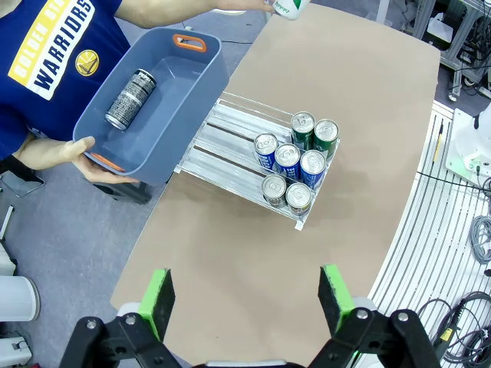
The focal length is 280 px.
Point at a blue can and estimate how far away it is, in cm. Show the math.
Position in the image: (287, 156)
Edges: (276, 161), (299, 162)
Apparent span = √((299 − 276)² + (162 − 161)²) = 23 px
Actual span ≈ 4.6 cm
Depth = focal length × actual span / apparent span = 280 × 4.6 / 23 = 56.0 cm
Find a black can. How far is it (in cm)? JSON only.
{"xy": [123, 110], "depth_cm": 52.0}
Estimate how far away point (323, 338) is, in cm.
57.0
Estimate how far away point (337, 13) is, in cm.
79.6
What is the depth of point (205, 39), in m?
0.497
